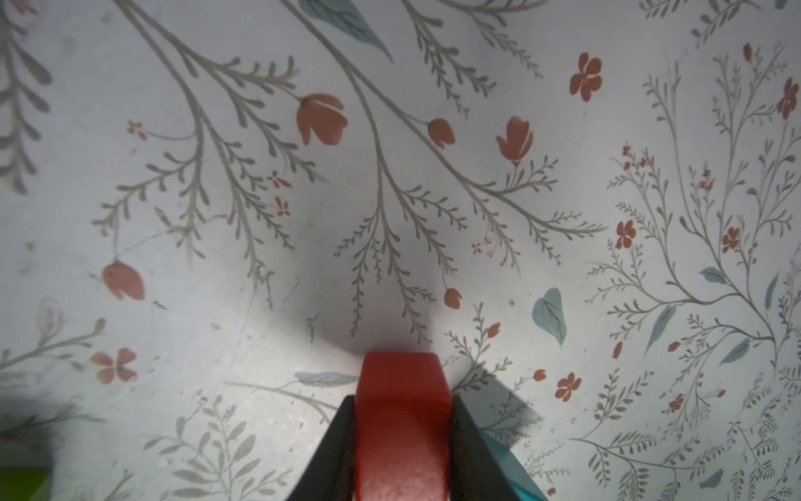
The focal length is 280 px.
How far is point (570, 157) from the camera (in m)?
0.12
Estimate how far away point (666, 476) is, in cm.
20.9
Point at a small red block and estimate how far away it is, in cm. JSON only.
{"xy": [404, 401], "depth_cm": 8.2}
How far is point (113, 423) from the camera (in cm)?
9.0
